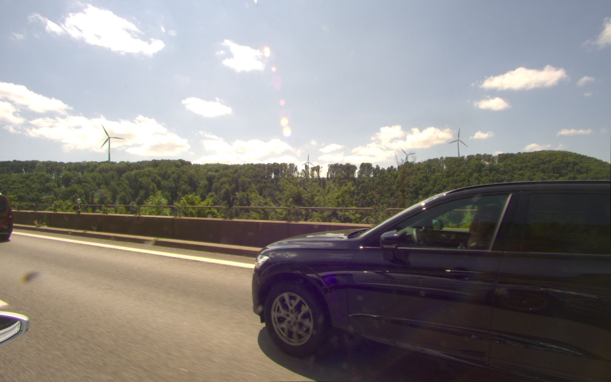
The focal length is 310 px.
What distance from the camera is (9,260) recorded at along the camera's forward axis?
7.98 metres

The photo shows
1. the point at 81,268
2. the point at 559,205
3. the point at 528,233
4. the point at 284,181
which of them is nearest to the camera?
the point at 559,205

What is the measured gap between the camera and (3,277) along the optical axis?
6.20 metres

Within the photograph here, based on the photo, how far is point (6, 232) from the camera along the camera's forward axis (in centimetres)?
1149

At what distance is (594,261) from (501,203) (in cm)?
160

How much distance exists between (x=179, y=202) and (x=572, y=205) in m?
22.7

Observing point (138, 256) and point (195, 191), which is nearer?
point (138, 256)

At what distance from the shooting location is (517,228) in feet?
8.32

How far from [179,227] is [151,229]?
5.32 feet

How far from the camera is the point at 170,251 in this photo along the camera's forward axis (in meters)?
9.25

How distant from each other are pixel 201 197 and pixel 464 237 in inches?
789

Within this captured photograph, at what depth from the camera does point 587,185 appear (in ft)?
8.38

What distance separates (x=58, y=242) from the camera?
37.7ft

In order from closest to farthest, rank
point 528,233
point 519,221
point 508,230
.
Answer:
point 528,233 < point 519,221 < point 508,230

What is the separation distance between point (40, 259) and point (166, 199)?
15348 mm

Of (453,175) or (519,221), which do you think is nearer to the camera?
(519,221)

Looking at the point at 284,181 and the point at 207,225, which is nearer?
the point at 207,225

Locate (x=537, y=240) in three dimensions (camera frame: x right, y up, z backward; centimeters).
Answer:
(181, -33, -245)

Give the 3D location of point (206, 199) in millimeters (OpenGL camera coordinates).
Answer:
(-7007, -205, -21904)

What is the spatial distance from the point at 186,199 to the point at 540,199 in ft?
71.9

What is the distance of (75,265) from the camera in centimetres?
743

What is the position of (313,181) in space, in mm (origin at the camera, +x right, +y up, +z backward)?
(318, 653, -13613)

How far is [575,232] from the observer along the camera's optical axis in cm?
207
